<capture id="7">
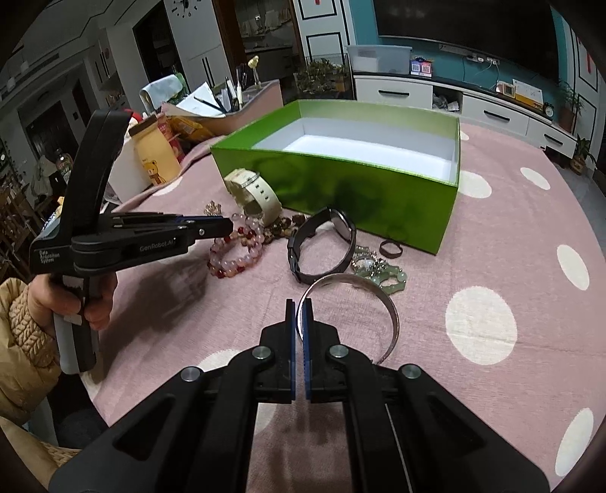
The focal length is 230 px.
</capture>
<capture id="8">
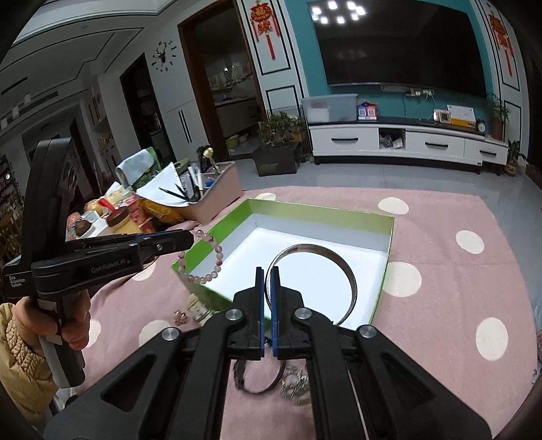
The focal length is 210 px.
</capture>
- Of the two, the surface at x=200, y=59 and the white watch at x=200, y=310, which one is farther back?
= surface at x=200, y=59
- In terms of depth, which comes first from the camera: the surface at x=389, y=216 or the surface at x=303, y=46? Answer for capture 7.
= surface at x=389, y=216
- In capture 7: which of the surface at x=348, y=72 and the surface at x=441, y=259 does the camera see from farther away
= surface at x=348, y=72
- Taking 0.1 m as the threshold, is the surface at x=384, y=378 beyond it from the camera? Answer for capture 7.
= No.
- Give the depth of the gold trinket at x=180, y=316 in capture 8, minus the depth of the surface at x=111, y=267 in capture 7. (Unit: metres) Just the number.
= 0.172
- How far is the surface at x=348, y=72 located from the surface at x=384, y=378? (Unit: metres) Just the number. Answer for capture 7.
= 2.113
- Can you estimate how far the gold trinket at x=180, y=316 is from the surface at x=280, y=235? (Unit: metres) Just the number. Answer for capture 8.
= 0.241
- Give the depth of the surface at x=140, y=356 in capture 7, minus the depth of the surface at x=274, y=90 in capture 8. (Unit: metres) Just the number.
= -1.682
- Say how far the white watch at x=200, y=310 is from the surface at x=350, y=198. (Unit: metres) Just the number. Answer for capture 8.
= 0.397
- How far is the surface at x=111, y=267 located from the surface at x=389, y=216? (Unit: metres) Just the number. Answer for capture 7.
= 0.210
